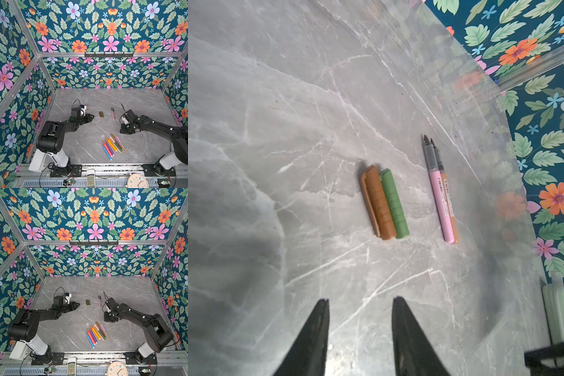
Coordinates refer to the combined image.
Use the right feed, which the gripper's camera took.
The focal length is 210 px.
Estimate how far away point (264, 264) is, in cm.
11.4
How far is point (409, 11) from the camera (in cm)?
31.1
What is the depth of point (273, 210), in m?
0.123
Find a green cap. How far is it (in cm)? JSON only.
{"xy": [394, 203], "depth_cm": 18.1}
